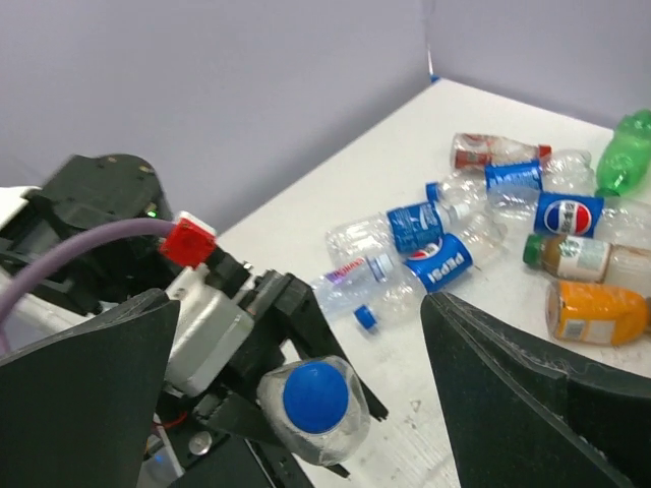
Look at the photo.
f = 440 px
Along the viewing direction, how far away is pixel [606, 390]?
approximately 0.064 meters
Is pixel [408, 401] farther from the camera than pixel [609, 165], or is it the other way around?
pixel [609, 165]
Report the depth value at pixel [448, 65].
approximately 0.943 meters
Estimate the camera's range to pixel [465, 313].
approximately 0.117 meters
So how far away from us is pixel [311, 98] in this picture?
approximately 0.840 meters
